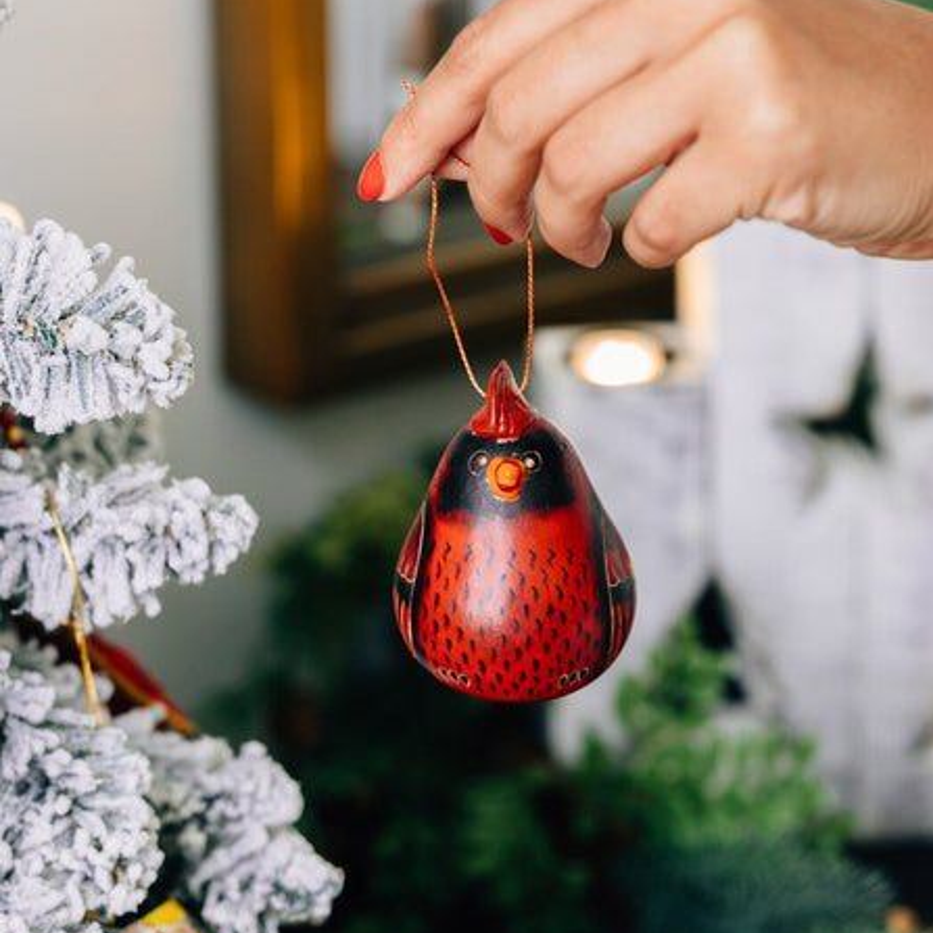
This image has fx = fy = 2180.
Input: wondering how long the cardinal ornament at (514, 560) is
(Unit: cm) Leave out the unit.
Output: 7.6
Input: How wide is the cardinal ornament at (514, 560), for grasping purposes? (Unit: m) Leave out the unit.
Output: 0.052
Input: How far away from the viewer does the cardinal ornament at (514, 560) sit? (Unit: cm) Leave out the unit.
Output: 49.3
